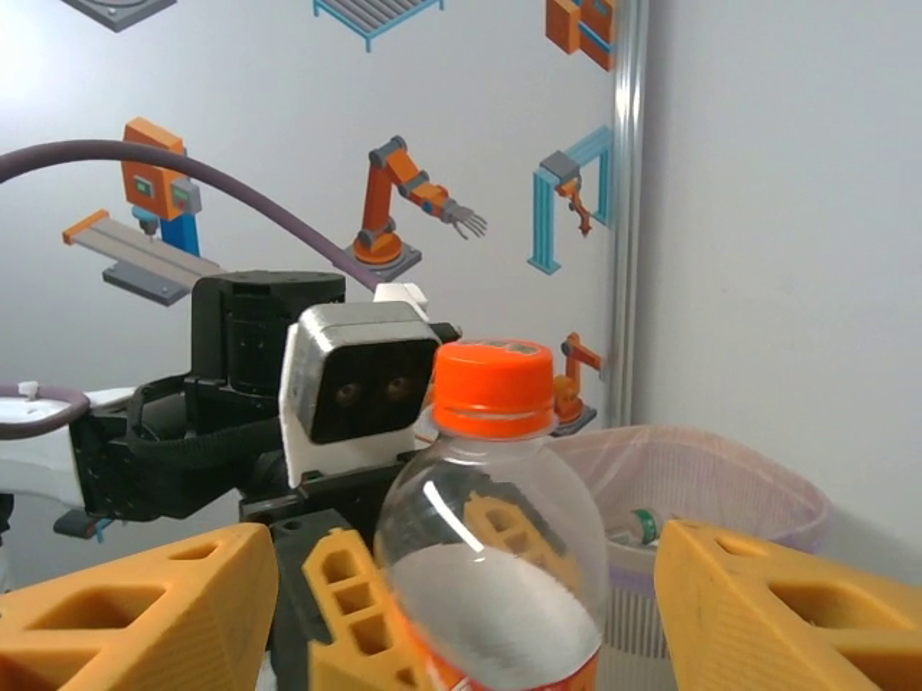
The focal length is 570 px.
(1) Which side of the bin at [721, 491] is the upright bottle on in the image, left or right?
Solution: left
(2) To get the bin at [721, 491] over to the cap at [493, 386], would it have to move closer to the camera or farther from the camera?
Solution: closer
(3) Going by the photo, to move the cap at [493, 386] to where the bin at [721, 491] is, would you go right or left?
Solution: right
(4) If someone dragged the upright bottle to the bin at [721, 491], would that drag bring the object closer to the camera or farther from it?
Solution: farther
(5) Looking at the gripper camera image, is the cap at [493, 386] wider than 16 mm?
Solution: yes
